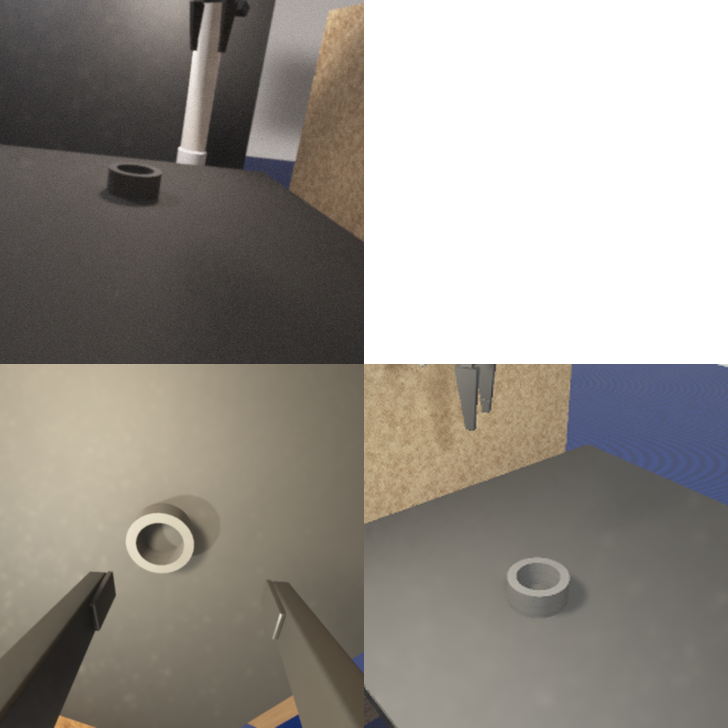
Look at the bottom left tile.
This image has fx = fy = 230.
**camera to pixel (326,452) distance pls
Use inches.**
Roughly 13.5 inches.

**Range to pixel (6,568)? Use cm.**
46.1 centimeters, roughly.

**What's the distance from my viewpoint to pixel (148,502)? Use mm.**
Somewhere near 390 millimeters.

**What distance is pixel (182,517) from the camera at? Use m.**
I'd estimate 0.367 meters.

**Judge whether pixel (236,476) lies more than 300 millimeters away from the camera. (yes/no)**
Yes.

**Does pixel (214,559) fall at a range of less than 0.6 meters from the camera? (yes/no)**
Yes.

